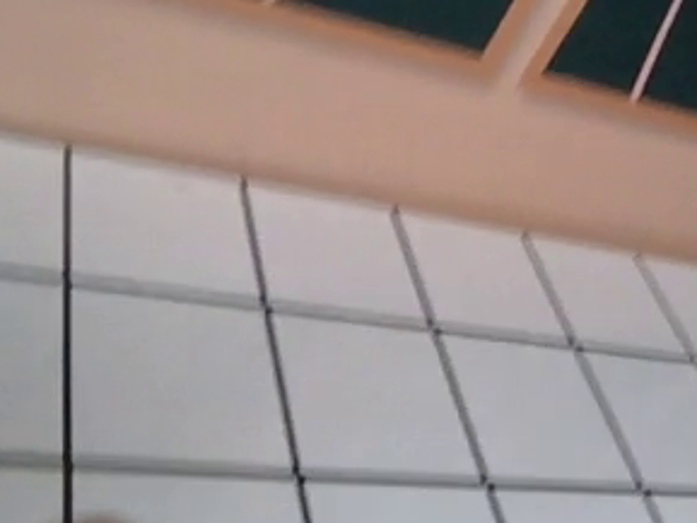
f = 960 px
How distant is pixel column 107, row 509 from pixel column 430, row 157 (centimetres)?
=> 30.3 cm.
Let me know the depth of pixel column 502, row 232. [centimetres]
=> 63.2 cm.
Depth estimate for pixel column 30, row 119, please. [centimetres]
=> 50.6 cm.
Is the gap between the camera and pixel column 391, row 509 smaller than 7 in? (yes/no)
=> No.
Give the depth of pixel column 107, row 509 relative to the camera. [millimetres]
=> 377 mm.
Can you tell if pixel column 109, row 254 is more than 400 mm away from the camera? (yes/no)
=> Yes.
